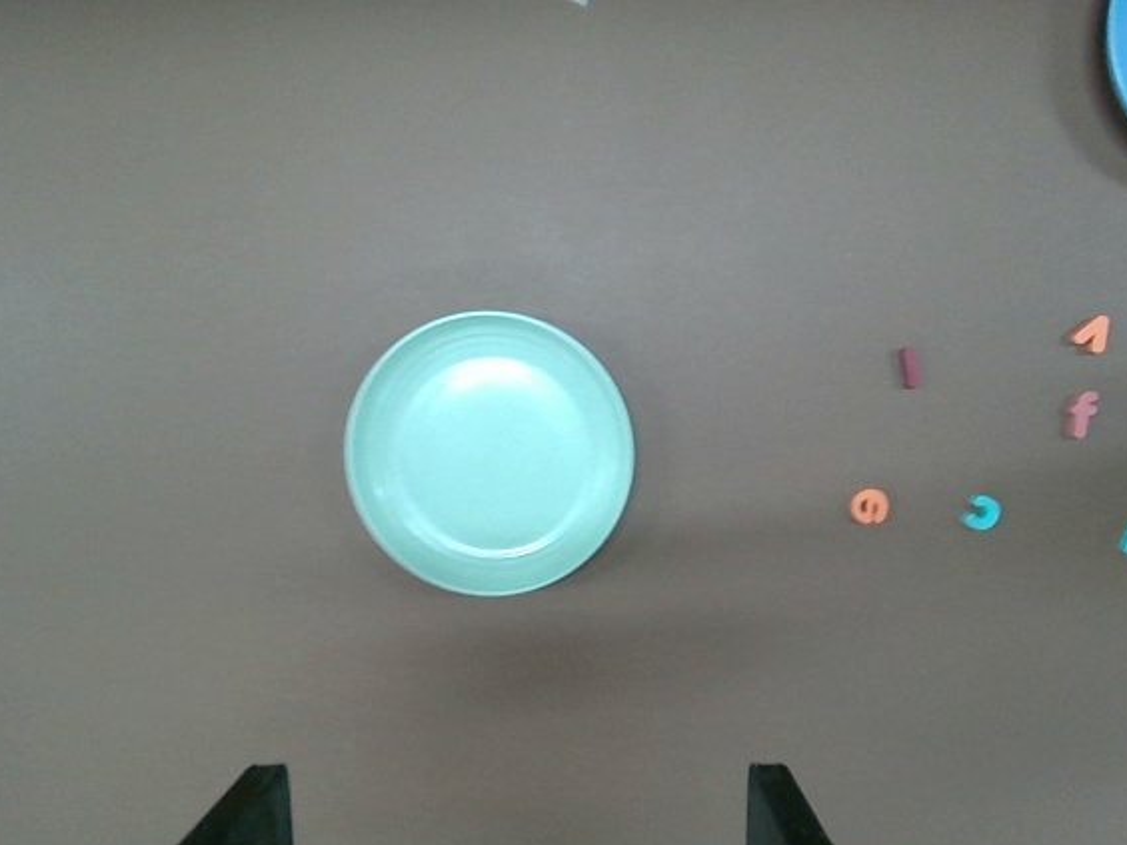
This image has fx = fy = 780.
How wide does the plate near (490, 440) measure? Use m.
0.198 m

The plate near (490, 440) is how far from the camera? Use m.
0.555 m

